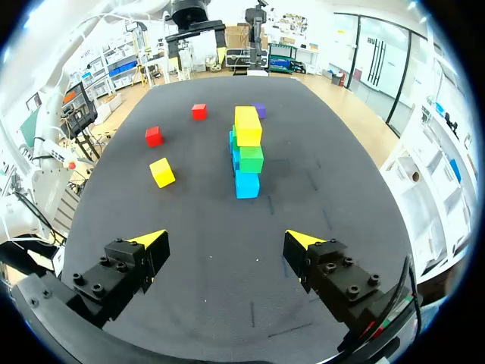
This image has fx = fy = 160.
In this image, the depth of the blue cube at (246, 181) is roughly 21.4 centimetres.
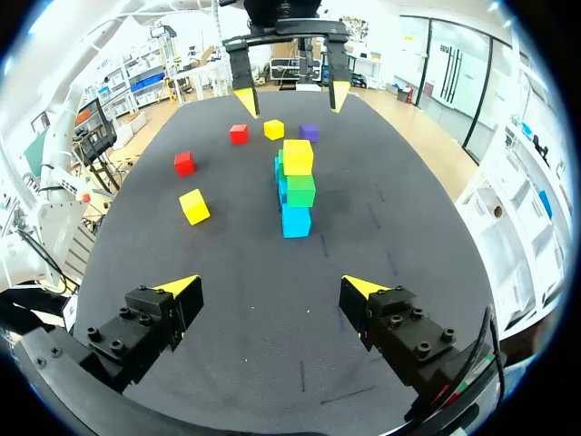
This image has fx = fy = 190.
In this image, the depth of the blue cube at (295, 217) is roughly 21.3 centimetres.
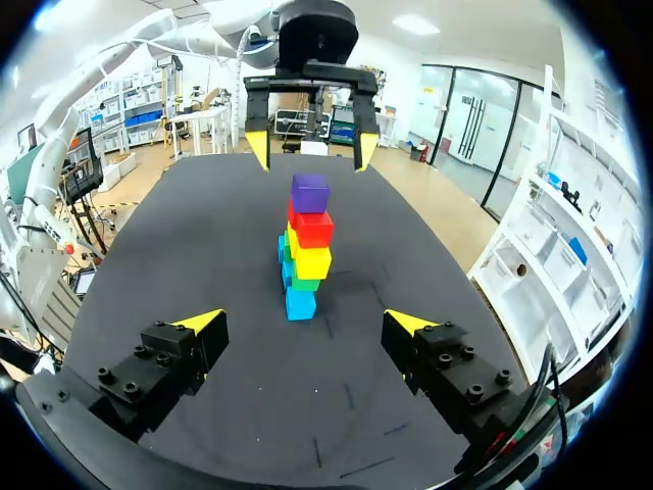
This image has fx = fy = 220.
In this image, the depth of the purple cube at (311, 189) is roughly 19.4 centimetres.
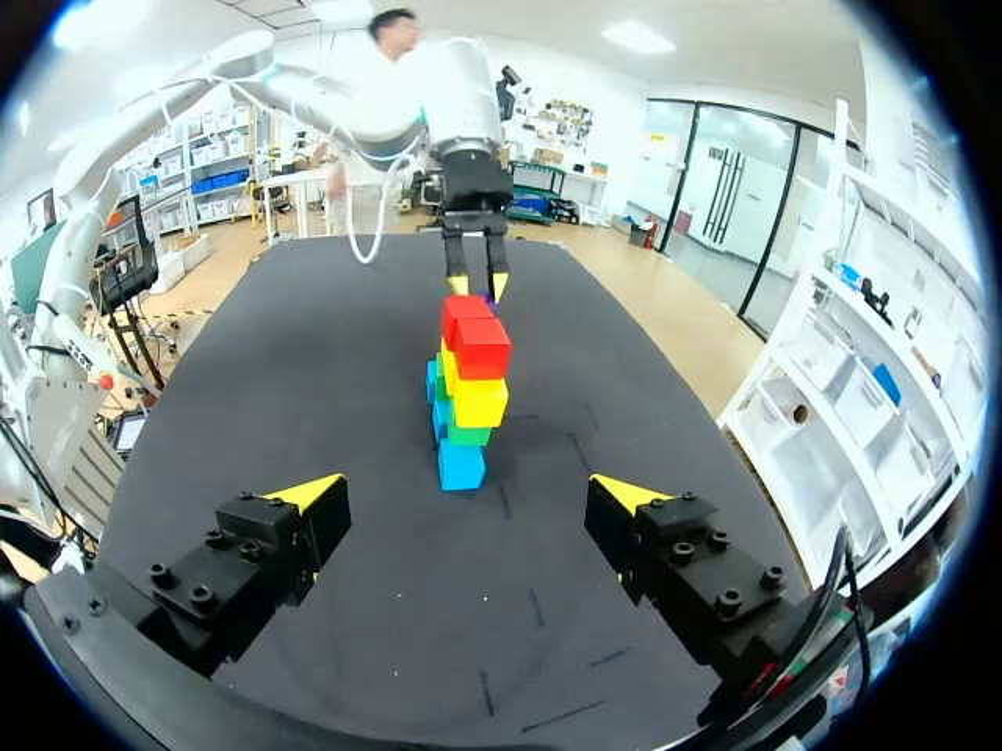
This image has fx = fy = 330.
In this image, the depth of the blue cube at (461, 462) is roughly 23.6 centimetres.
